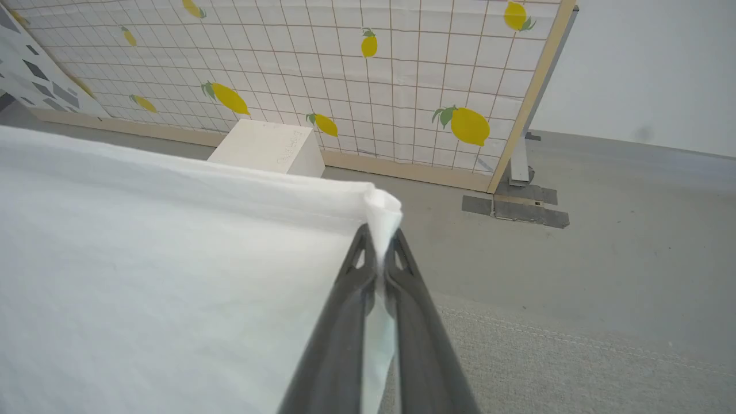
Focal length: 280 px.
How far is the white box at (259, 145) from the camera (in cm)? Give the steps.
Physical span ≈ 25.3 cm
Edges: (222, 141), (320, 153)
Apparent span = sqrt((320 - 222)^2 + (153 - 141)^2) = 99 px
Depth = focal length * physical span / apparent span = 280 * 25.3 / 99 = 71.6 cm
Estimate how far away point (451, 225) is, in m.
0.689
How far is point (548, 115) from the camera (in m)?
0.714
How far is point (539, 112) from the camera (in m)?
0.710
